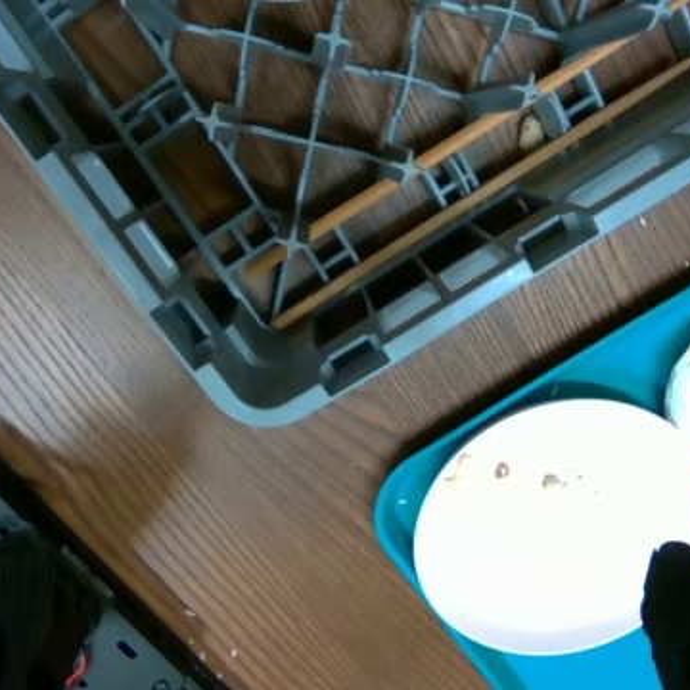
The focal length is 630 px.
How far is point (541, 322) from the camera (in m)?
0.360
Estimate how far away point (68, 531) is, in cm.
38.7
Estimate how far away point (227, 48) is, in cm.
29.6
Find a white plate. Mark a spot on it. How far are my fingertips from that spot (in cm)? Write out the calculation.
Where the fingertips would meet: pixel (344, 567), depth: about 9.5 cm
White plate: pixel (572, 487), depth: about 38.8 cm
Forward = object depth - fingertip depth = 38.8 - 9.5 = 29.3 cm
Right of the fingertips: about 13.9 cm
Down from the fingertips: about 5.4 cm
Distance = sqrt(forward^2 + right^2 + down^2) = sqrt(29.3^2 + 13.9^2 + 5.4^2) = 32.9 cm
